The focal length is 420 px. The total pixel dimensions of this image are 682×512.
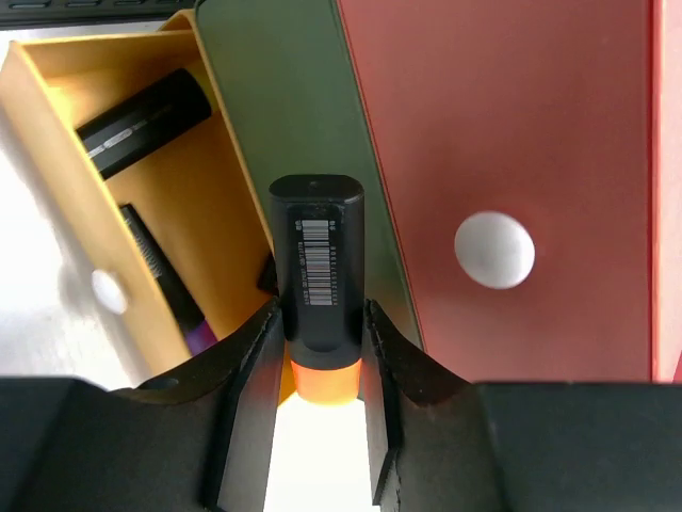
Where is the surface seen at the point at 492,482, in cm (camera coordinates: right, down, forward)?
(1.1, 1.6, 2.9)

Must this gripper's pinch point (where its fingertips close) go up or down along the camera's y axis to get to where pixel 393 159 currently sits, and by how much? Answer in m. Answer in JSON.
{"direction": "up", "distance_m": 0.047}

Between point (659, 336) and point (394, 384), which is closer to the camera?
point (394, 384)

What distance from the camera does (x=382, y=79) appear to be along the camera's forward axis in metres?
0.113

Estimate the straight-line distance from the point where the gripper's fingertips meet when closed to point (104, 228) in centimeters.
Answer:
9.2

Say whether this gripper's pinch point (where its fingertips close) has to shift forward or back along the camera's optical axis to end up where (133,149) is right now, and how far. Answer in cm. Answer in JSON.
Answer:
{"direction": "forward", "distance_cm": 5.1}

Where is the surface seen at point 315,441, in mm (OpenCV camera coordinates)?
(-20, 142, 331)

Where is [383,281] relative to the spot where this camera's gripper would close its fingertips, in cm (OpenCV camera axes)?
(2.1, -1.0, 0.3)

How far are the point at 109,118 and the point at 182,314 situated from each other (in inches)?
4.00

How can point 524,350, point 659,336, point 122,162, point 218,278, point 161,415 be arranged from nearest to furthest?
point 161,415 < point 659,336 < point 524,350 < point 122,162 < point 218,278

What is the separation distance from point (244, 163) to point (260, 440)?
0.395 feet

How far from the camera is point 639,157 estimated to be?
83 mm

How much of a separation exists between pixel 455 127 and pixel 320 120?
0.049 meters

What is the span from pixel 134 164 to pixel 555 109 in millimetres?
201

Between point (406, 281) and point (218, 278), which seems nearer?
point (406, 281)

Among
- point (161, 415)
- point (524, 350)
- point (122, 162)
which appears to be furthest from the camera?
point (122, 162)

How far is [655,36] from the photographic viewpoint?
74 millimetres

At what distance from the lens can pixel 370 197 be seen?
0.137 metres

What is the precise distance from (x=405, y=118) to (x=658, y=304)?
0.076 meters

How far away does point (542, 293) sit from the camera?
4.35 inches

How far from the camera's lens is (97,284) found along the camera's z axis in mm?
176

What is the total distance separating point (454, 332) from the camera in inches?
5.47

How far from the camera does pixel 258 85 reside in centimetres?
14.9

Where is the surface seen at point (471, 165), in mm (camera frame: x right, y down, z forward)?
(34, -25, 107)

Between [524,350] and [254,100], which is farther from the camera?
[254,100]

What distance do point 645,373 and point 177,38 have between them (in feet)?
0.660

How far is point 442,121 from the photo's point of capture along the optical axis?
0.352 feet
